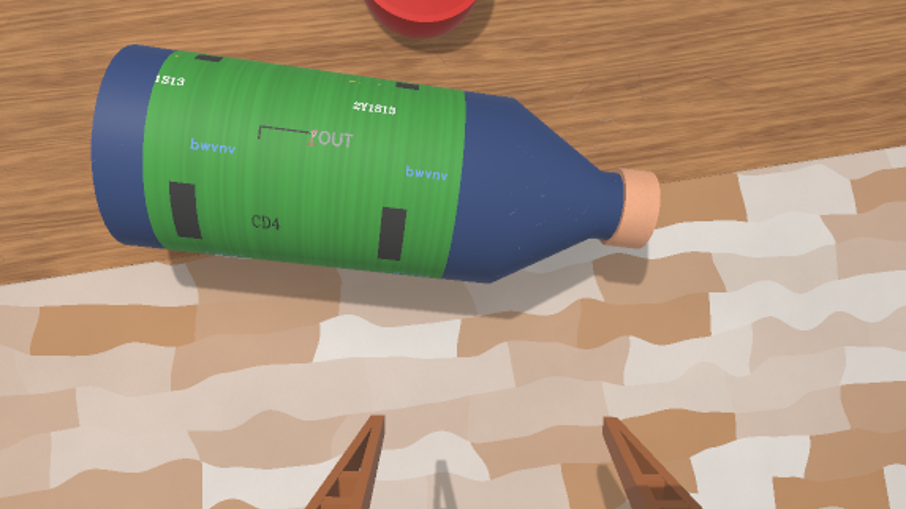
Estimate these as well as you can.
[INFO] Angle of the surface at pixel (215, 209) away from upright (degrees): 48 deg
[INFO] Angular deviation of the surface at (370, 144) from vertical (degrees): 88 deg
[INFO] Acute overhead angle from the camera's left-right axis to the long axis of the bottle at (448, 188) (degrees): 5 deg
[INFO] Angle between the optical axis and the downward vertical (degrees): 11 deg
